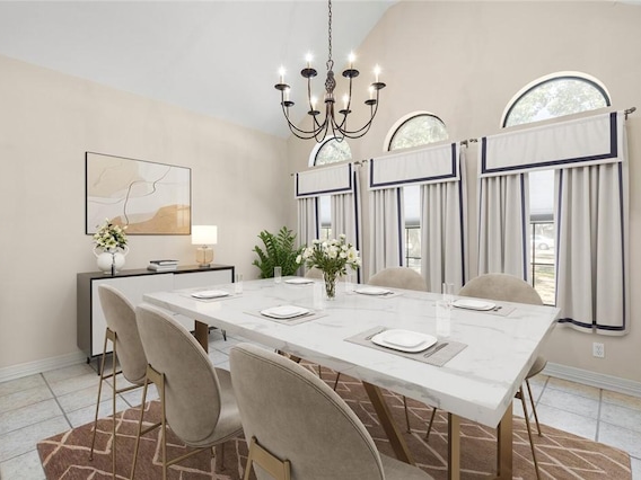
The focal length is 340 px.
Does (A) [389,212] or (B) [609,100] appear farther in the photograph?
(A) [389,212]

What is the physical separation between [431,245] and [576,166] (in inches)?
54.2

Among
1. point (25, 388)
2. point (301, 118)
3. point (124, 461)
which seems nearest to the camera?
point (124, 461)

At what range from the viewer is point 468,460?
6.13ft

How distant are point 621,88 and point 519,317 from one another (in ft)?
7.72

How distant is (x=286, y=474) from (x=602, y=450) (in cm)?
212

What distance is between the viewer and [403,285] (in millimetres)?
2593

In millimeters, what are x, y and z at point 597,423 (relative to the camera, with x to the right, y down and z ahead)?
(1798, 1192, 2249)

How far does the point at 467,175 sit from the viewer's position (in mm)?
3456

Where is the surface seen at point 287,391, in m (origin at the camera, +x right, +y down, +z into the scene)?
(-0.07, 0.33, 0.75)

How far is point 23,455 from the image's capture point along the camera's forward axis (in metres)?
1.85

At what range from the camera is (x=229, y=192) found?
453 centimetres

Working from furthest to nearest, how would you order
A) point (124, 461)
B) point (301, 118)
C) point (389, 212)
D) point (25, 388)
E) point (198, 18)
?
1. point (301, 118)
2. point (389, 212)
3. point (198, 18)
4. point (25, 388)
5. point (124, 461)

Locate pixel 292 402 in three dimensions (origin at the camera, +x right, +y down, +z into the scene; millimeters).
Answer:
(-61, 356, 744)

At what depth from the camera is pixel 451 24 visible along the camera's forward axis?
11.7 feet

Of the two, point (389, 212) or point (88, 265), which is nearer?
point (88, 265)

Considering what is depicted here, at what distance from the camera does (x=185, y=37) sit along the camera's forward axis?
334cm

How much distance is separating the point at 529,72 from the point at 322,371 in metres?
3.29

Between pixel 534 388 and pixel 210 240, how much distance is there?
3.39 m

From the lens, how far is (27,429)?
2.10 metres

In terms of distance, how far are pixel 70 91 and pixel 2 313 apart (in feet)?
6.80

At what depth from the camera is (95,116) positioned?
10.9 ft

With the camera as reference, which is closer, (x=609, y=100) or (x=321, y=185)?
(x=609, y=100)
